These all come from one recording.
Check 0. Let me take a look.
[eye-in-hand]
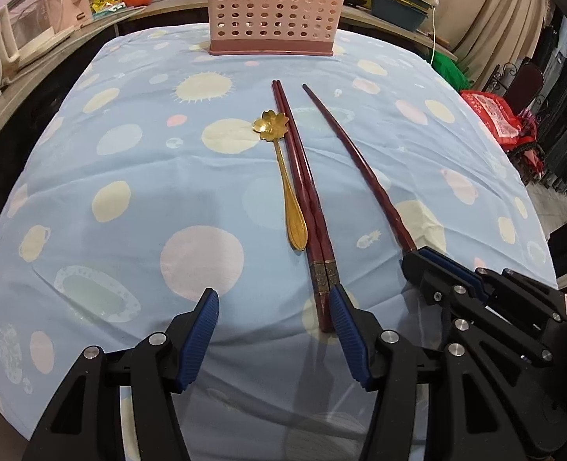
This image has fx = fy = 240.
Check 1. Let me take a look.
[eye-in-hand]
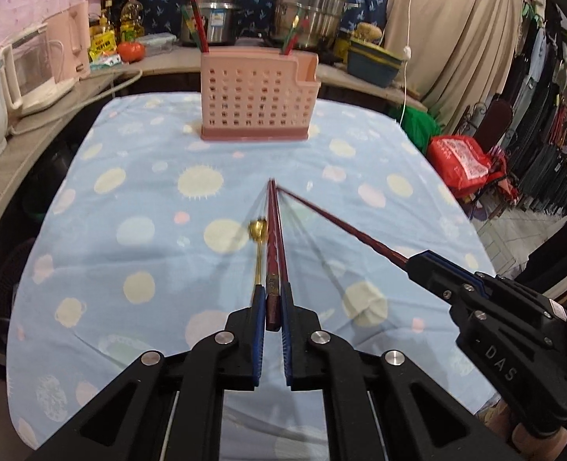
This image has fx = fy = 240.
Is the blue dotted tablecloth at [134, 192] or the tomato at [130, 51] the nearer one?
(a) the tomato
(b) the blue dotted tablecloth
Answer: (b)
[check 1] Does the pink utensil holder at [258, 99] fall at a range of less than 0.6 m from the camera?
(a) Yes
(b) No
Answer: (a)
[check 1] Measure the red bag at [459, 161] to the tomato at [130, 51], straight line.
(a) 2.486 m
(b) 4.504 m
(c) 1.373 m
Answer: (c)
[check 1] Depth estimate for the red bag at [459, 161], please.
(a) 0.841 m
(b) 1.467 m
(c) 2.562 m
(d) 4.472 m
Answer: (a)
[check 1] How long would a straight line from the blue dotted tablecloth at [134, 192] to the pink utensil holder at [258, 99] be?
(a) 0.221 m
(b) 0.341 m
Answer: (a)
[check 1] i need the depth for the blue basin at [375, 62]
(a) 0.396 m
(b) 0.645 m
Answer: (b)
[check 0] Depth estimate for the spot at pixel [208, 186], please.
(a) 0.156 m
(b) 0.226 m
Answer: (a)
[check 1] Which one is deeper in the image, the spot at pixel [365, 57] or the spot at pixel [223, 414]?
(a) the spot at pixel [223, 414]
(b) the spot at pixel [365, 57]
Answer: (b)
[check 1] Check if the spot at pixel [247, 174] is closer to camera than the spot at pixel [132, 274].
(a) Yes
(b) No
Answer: (b)
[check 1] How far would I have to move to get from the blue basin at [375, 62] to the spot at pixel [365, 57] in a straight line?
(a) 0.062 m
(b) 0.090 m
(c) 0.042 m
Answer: (c)
